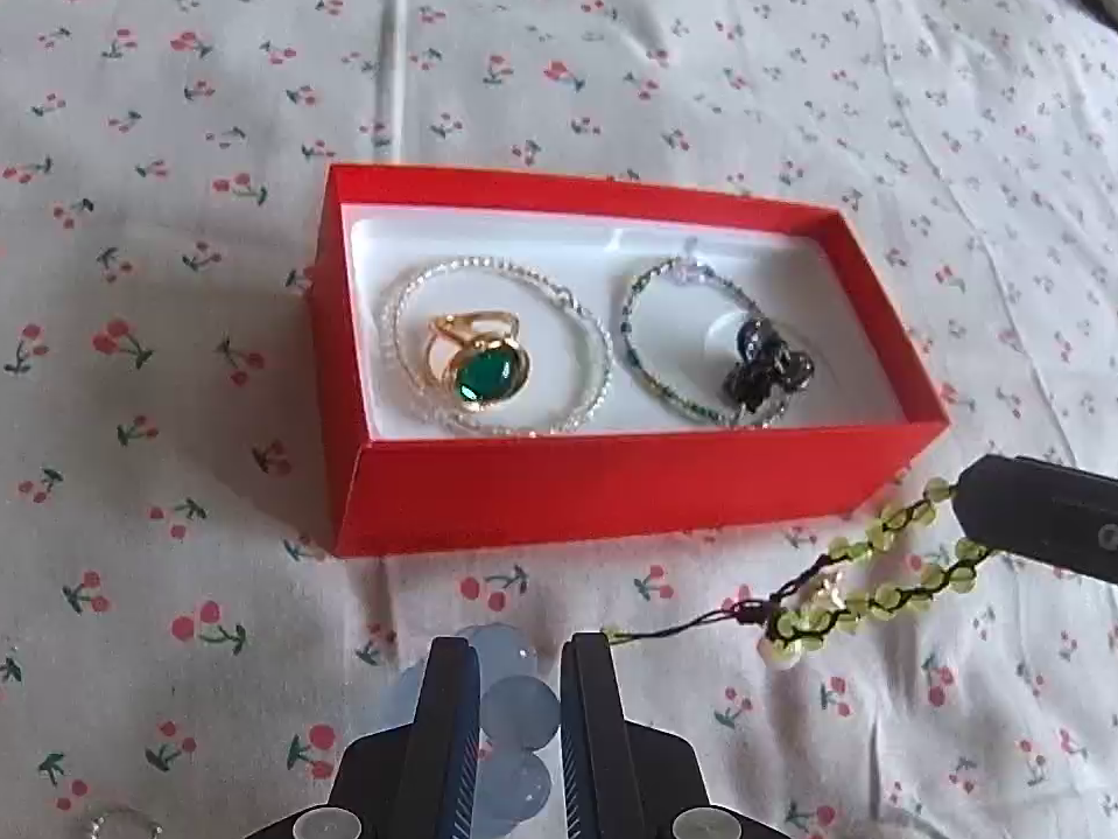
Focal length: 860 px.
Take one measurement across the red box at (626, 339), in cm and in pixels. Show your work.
True size ≈ 11.0 cm
Edges: (613, 179), (642, 536)
Apparent size = √((642 - 613)² + (536 - 179)²) = 358 px
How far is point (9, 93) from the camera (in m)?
0.270
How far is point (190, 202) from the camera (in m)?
0.266
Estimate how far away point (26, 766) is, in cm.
17.0
